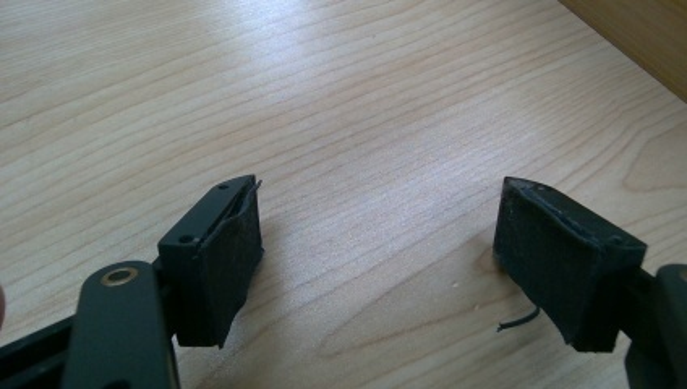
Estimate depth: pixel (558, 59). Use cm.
around 14.1 centimeters
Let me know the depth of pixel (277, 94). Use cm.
around 13.6 centimeters
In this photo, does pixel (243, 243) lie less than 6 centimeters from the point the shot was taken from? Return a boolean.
false
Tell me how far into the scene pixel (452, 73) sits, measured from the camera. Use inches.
around 5.5 inches
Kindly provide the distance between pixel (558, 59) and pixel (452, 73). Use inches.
around 1.7 inches
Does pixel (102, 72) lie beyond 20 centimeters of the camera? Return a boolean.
false
